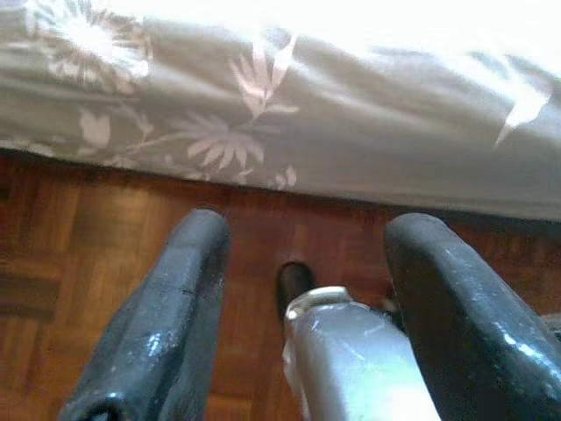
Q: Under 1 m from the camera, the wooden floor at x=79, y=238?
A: Yes
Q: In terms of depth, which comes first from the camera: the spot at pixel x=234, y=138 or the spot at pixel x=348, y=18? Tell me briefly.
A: It looks like the spot at pixel x=348, y=18 is nearer.
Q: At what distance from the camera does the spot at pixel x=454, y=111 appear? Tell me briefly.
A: The depth is 0.249 m.
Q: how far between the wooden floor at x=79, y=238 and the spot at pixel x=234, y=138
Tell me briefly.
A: About 0.488 m.
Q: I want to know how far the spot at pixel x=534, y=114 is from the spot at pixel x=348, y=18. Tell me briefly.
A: Just about 0.147 m.
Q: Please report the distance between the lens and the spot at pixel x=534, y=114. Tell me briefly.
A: The depth is 0.245 m.
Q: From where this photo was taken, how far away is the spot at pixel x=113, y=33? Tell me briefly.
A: I'd say 0.244 m.
